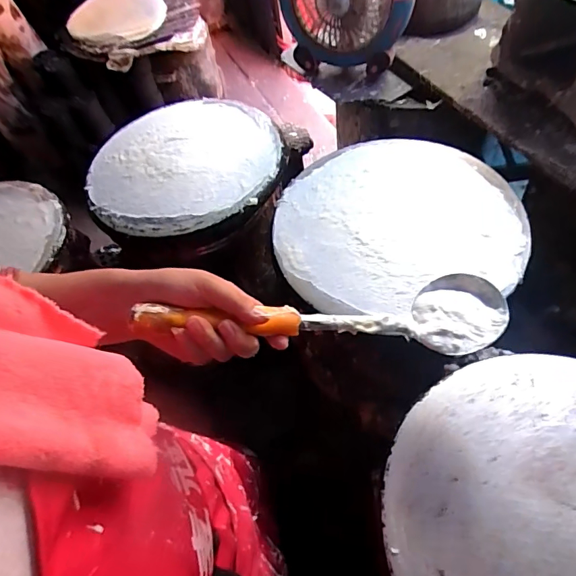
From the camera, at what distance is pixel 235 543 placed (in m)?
0.456

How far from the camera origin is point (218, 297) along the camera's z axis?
0.362m

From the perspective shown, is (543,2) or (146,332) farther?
(543,2)

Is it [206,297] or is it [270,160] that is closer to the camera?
[206,297]

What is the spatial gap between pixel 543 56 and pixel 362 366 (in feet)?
2.025

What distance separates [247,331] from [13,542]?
215 mm

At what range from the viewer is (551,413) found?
500mm

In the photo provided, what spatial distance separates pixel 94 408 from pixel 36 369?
41mm

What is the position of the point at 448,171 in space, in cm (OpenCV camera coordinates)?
(26.1, -19.0, 71.7)

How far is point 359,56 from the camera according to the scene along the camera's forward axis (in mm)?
871

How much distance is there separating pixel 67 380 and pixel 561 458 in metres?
0.493

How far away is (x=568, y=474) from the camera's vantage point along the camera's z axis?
0.462 metres

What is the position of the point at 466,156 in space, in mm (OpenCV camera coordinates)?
(299, -220, 738)

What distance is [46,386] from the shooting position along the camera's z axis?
0.232 meters

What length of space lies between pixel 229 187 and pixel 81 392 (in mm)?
572

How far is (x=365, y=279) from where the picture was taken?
0.624 metres

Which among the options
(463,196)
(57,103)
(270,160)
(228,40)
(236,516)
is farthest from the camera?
(228,40)

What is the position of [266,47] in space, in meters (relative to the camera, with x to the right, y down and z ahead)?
(-0.130, -1.421, 2.601)

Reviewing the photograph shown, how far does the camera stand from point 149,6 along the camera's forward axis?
4.963ft

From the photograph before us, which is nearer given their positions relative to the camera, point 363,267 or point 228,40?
point 363,267

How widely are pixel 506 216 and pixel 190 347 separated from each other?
1.738 ft

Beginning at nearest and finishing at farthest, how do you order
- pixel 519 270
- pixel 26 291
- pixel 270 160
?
pixel 26 291, pixel 519 270, pixel 270 160

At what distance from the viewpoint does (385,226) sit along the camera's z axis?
0.667 meters
